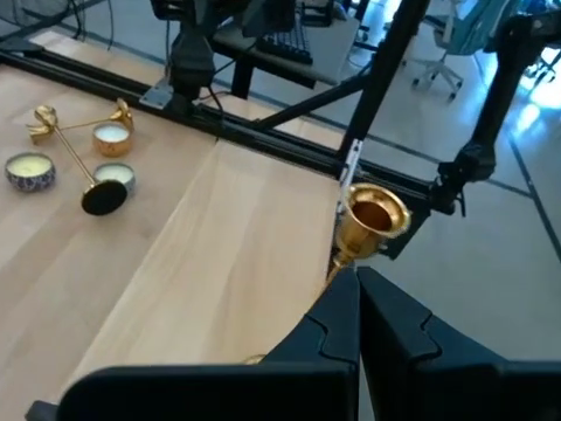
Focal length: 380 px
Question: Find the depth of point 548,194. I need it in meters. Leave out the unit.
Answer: 2.80

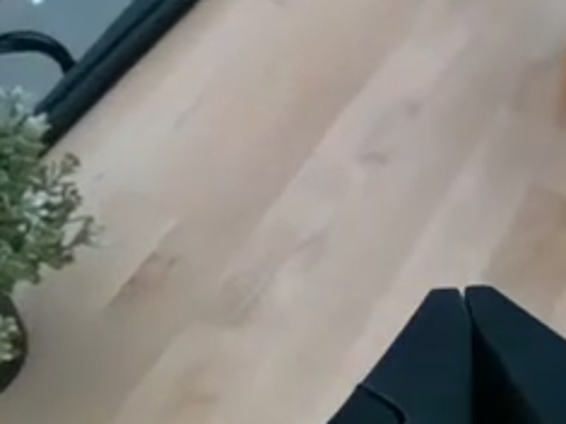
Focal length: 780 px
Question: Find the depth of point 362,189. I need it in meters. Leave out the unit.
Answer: 0.52

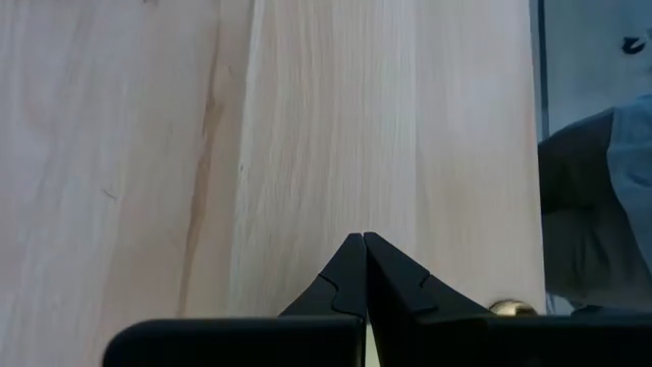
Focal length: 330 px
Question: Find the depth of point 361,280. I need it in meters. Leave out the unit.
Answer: 0.07

